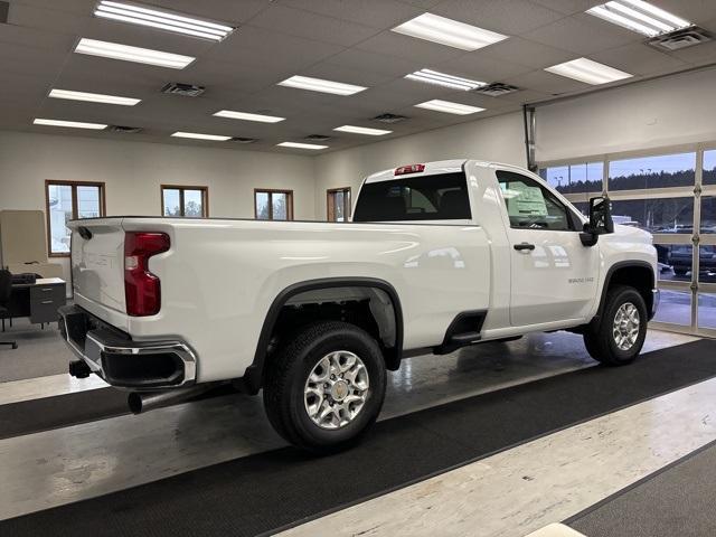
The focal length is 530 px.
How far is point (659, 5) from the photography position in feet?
15.6

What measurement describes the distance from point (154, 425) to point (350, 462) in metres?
1.44

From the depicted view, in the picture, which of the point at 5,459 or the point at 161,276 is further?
the point at 5,459

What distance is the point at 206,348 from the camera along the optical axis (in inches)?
96.9

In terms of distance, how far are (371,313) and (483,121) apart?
7389 mm

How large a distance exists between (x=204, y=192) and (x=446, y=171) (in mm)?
10075

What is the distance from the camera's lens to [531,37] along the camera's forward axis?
5527mm

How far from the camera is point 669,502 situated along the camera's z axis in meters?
2.42

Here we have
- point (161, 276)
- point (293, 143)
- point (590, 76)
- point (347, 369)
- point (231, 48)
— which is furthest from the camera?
point (293, 143)

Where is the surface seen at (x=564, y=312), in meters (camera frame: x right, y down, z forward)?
(1.64, 0.35, 4.21)

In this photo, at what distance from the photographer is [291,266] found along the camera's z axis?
2.69 m

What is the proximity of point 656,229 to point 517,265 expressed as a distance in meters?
4.37

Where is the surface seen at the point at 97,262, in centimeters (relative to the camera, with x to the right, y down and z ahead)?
(-134, -3, 274)

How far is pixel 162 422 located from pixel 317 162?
11.5 meters

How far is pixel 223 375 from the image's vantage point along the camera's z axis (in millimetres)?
2527

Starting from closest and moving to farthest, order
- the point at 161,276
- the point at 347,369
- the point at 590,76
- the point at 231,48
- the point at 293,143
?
the point at 161,276 < the point at 347,369 < the point at 231,48 < the point at 590,76 < the point at 293,143

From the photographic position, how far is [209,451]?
3078 mm

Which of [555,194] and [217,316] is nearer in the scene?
[217,316]

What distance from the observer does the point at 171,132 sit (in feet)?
35.4

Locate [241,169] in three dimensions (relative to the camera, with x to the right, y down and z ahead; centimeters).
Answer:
(-293, -248, 1327)

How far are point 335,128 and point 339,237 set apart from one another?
26.2 ft

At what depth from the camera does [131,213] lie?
11.6m
